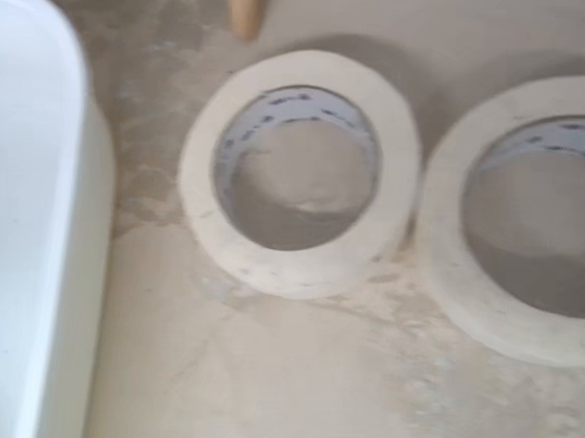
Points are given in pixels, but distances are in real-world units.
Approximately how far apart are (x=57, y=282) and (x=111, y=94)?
0.531ft

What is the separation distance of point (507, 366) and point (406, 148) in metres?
0.106

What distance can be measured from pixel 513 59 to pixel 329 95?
99 mm

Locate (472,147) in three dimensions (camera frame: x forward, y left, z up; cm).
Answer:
(26.1, -7.6, 2.9)

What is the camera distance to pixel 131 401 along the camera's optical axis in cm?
28.5

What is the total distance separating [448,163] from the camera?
0.853 ft

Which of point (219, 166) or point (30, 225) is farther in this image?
point (30, 225)

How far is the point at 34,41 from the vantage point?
0.903 ft

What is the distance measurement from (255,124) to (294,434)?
156 mm

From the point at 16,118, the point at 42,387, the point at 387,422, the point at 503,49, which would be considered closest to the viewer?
the point at 42,387

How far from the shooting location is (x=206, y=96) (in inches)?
12.79

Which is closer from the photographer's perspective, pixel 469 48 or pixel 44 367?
pixel 44 367

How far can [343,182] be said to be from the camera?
30.2cm

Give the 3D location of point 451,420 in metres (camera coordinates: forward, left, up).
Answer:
(0.268, -0.070, -0.089)

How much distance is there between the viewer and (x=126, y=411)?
0.283 meters

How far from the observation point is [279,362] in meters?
0.282

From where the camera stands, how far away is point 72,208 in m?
0.221

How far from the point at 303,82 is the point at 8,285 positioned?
0.218 metres

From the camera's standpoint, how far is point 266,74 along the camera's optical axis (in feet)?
0.928

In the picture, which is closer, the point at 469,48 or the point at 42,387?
the point at 42,387

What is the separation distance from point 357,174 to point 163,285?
0.124 metres

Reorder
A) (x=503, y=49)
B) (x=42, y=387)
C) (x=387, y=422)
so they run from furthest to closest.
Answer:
(x=503, y=49) > (x=387, y=422) > (x=42, y=387)

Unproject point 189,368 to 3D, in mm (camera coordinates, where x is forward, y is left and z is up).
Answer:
(286, 59, -78)
